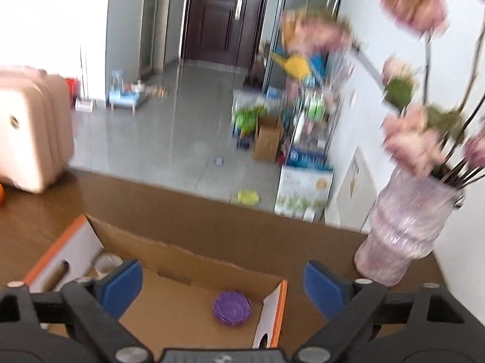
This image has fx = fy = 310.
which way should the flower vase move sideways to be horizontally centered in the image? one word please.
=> left
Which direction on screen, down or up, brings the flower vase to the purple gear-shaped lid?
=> down
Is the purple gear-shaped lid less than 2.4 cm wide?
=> no
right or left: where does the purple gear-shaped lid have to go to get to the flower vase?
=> right
